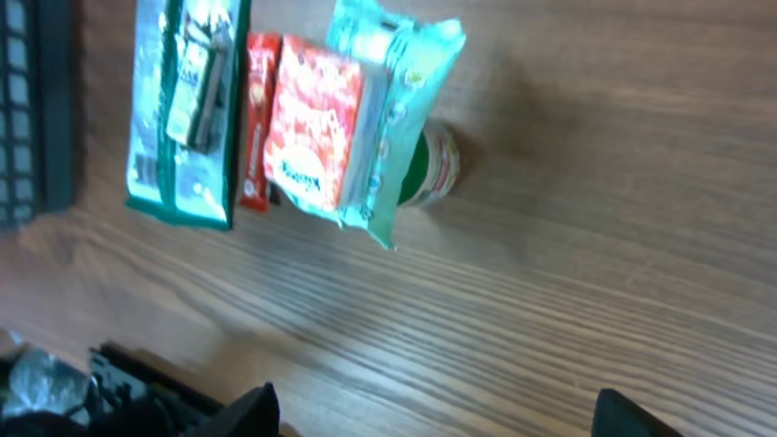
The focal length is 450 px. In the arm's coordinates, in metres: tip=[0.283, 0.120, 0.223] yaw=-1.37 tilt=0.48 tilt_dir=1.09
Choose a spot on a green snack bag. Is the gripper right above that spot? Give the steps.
Green snack bag: pixel (190, 39)
Going straight down, the gripper lands at: (563, 256)
Offset right in the picture ≈ -0.305 m
Offset up in the picture ≈ 0.170 m
Picture right, in the arm's axes = (cos(yaw), sin(yaw)) = (cos(-1.37), sin(-1.37)) = (0.199, -0.980)
Picture up, in the arm's axes = (-sin(yaw), cos(yaw)) = (0.980, 0.199)
Move = offset right × picture right + offset up × picture up = -0.305 × (0.199, -0.980) + 0.170 × (0.980, 0.199) = (0.106, 0.333) m
New position = tip + move = (0.283, 0.120) + (0.106, 0.333) = (0.389, 0.453) m
Distance to move = √(0.106² + 0.333²) = 0.349 m
Lined up (within 0.02 m)? 0.349 ≥ 0.02, so no
